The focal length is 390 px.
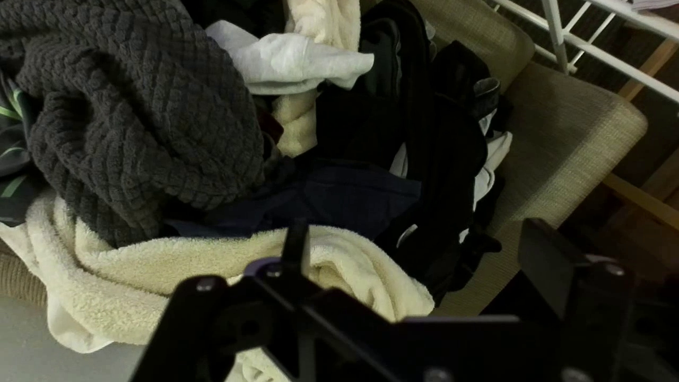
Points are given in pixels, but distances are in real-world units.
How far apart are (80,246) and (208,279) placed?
311mm

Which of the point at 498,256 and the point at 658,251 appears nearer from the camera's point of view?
the point at 498,256

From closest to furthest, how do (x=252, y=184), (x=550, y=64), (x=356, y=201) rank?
1. (x=252, y=184)
2. (x=356, y=201)
3. (x=550, y=64)

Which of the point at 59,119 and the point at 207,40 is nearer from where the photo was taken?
the point at 59,119

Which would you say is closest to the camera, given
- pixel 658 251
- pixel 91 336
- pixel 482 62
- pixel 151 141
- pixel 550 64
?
pixel 151 141

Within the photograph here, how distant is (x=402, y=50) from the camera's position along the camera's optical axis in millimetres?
575

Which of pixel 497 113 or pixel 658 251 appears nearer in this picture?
pixel 497 113

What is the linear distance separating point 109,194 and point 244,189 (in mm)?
117

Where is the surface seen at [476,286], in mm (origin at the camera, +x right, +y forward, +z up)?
(265, 768, -187)

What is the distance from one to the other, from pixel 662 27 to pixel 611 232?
126.9 cm

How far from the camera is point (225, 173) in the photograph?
37.2 centimetres

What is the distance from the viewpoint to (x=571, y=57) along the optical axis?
0.887m

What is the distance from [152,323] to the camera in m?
0.350

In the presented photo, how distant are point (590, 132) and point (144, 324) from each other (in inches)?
27.31

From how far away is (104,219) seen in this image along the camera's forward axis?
35.2 centimetres

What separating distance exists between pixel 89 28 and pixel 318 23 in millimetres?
253

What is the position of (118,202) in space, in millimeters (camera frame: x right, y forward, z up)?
(-193, 336, -9)

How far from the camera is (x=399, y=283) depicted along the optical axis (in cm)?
48.4

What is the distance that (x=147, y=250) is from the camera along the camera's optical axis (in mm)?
349

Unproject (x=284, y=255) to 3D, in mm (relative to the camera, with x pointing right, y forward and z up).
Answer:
(-19, 126, -21)

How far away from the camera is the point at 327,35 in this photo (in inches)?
19.59

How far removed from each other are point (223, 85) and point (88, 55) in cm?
13.3

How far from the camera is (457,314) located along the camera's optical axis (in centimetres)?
80.1
